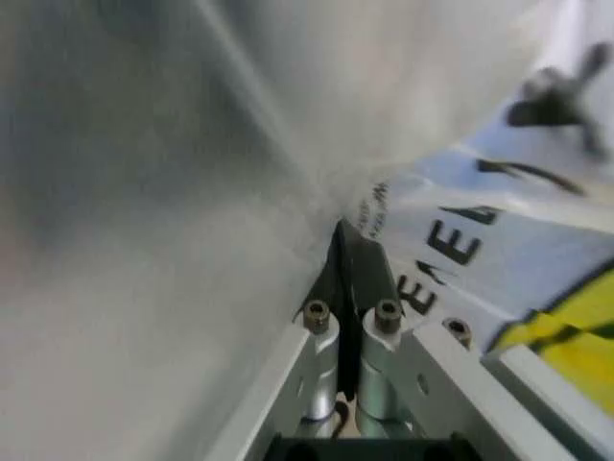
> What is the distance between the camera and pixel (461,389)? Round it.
Roughly 6 centimetres
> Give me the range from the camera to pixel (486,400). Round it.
Roughly 6 centimetres
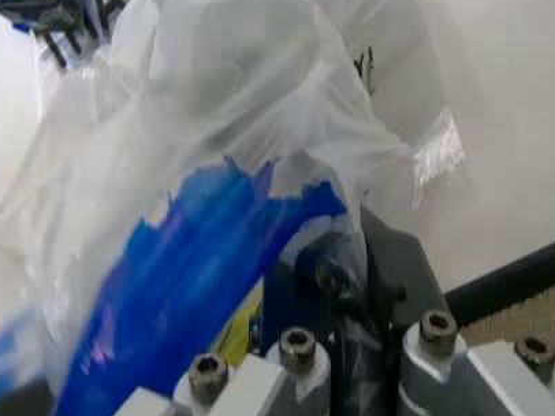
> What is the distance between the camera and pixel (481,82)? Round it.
Roughly 41 centimetres
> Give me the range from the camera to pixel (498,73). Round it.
Roughly 41 centimetres
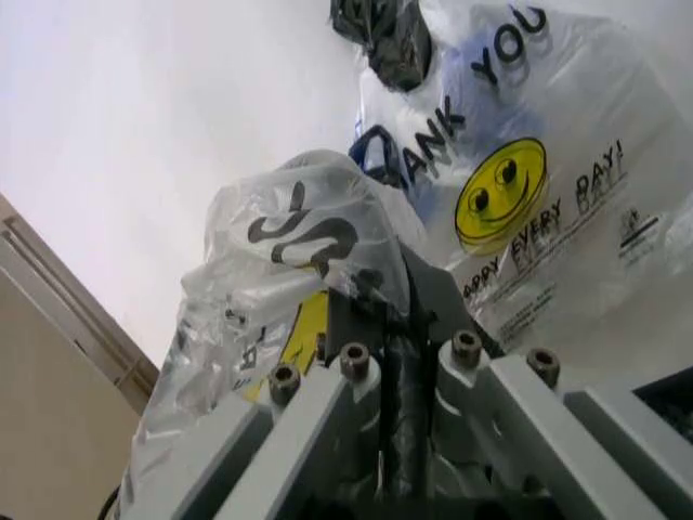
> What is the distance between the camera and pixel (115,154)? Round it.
Roughly 61 centimetres
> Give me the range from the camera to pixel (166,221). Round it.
Roughly 63 centimetres
